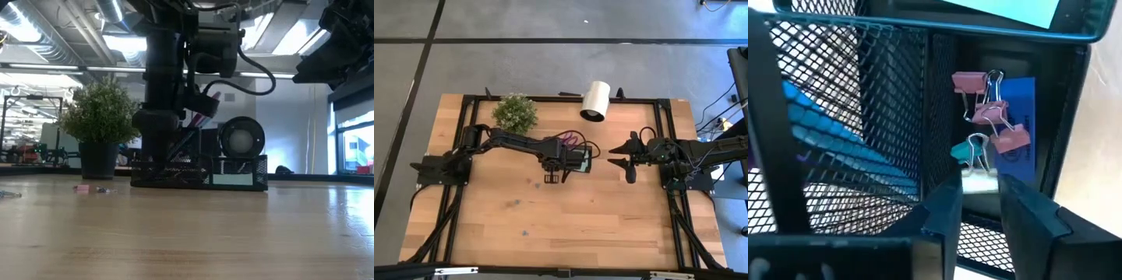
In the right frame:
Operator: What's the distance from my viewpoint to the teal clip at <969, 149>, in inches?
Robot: 5.2
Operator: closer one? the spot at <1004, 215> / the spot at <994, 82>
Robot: spot at <1004, 215>
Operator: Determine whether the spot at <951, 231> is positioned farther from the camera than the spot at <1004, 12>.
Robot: nope
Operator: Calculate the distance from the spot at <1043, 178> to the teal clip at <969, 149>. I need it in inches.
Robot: 1.6
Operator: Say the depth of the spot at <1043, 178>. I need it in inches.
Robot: 5.0
